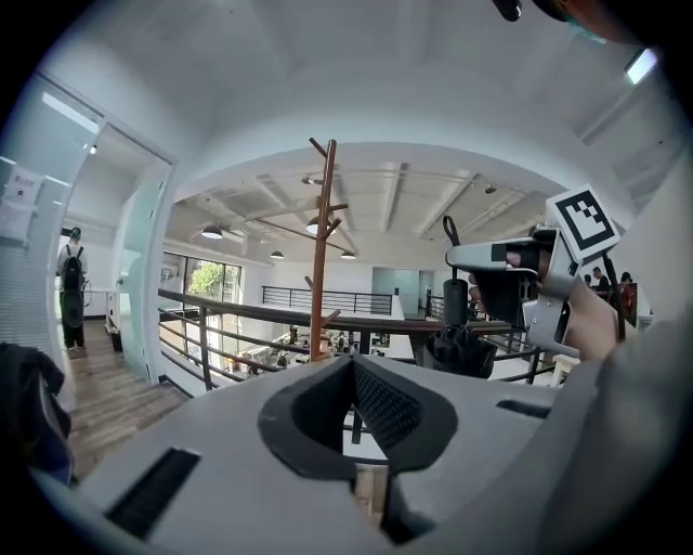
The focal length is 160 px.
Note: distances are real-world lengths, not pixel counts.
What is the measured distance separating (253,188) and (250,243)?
1.798m

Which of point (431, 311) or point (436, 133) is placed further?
point (431, 311)

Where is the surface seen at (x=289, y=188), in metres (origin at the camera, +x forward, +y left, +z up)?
(3.551, 1.388, 2.132)

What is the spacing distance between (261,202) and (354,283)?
422.1 centimetres

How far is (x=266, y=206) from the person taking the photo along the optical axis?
4114 millimetres

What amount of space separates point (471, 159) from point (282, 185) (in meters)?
3.765

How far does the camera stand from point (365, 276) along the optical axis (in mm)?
6281

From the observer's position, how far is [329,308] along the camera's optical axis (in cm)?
643.6

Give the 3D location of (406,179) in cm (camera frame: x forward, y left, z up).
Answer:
(326.6, -134.1, 219.4)

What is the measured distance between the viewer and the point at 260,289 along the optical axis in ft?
22.233

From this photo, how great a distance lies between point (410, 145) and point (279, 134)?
1080 mm

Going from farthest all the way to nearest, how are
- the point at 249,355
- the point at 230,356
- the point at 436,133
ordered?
the point at 249,355 → the point at 230,356 → the point at 436,133

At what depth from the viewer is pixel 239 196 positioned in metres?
3.498

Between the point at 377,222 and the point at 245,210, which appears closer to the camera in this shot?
the point at 245,210

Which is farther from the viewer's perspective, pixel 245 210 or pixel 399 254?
pixel 399 254

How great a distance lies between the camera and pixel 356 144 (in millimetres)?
986

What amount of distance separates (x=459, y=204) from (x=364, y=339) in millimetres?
4602

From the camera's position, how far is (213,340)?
181.45 inches

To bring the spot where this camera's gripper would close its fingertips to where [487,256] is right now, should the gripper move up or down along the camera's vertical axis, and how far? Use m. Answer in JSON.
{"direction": "up", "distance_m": 0.075}

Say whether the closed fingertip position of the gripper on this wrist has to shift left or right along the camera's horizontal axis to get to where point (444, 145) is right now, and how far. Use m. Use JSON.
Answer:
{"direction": "right", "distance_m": 0.685}

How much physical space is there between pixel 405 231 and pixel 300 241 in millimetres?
4144

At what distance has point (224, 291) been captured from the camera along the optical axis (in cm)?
543.3

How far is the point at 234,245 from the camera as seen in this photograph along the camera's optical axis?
483.6 cm

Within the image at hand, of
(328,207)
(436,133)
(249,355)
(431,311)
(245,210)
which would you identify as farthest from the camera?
(431,311)

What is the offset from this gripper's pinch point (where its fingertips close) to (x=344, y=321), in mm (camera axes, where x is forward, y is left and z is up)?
(834, 22, -213)

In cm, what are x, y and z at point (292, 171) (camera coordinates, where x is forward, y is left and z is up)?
(283.9, 107.7, 207.7)

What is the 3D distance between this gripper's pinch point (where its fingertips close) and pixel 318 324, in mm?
420
